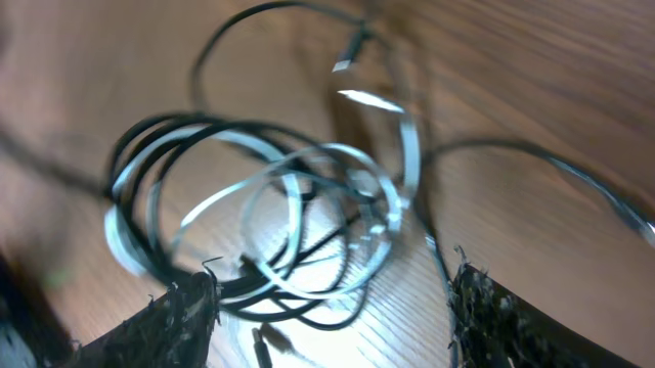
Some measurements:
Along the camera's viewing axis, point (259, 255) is 276 millimeters out.
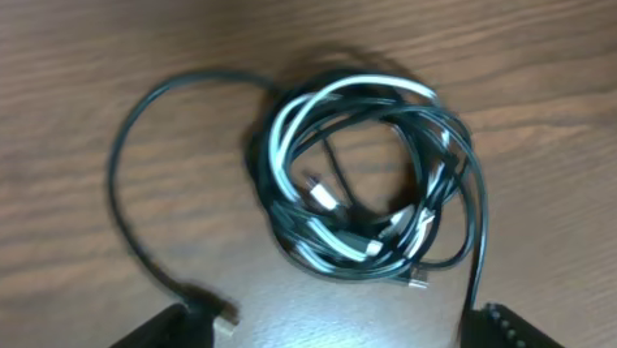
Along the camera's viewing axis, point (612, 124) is 278 millimeters out.
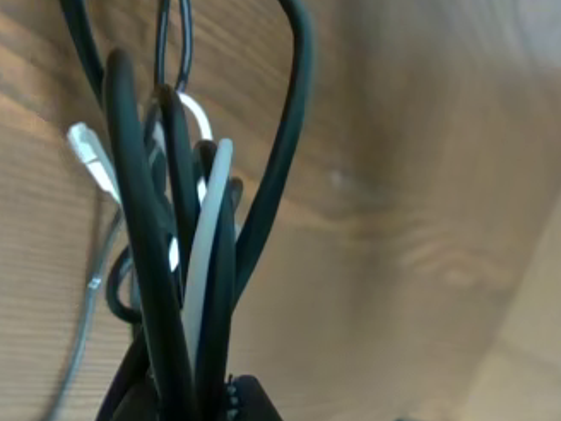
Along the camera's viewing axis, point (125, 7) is 255 millimeters out.
